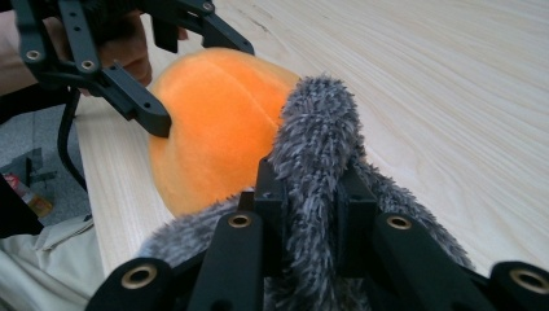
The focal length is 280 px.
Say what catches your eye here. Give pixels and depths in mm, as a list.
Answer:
- ball (214,122): 113 mm

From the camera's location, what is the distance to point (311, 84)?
0.332ft

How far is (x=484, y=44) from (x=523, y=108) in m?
0.10

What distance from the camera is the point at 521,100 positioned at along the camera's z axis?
0.842 feet

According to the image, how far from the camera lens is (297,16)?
40.3 centimetres

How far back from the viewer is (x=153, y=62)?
0.37 m

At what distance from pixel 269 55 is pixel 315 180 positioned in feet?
0.99

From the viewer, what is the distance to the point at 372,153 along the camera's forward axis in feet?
0.79

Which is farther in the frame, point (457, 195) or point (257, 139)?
point (457, 195)

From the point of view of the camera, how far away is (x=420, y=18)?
1.183 ft

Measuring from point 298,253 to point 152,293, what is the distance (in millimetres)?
36

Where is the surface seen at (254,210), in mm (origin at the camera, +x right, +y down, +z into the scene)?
(-5, 15, 74)

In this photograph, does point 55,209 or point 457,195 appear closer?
point 457,195

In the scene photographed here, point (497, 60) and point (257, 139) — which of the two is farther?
point (497, 60)

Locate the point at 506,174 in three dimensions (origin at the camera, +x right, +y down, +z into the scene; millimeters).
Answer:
(178, 14, 213)

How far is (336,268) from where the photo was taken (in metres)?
0.07

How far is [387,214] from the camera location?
7.0 centimetres

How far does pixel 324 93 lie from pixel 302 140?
0.02 m
